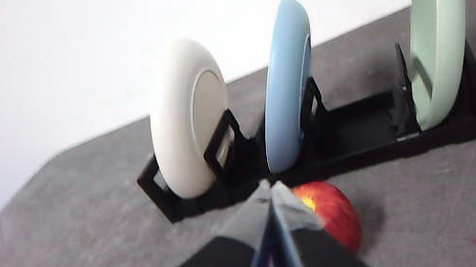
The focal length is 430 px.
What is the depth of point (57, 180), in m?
0.916
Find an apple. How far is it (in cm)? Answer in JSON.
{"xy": [333, 215], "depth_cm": 34.2}
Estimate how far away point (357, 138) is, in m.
0.502
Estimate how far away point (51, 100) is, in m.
1.004
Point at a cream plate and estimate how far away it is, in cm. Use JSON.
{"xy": [186, 119], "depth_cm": 46.0}
